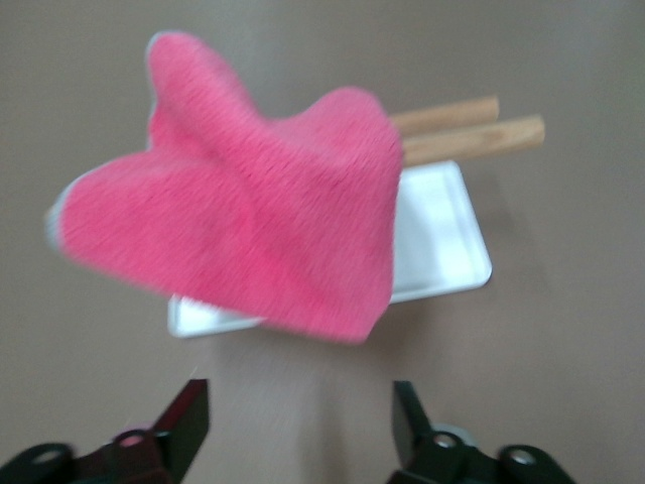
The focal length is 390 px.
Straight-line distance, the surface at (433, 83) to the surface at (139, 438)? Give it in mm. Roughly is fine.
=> 350 millimetres
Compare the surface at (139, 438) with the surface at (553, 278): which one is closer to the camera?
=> the surface at (139, 438)
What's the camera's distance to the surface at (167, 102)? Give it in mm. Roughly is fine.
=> 204 millimetres
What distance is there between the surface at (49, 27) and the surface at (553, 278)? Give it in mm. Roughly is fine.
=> 579 millimetres
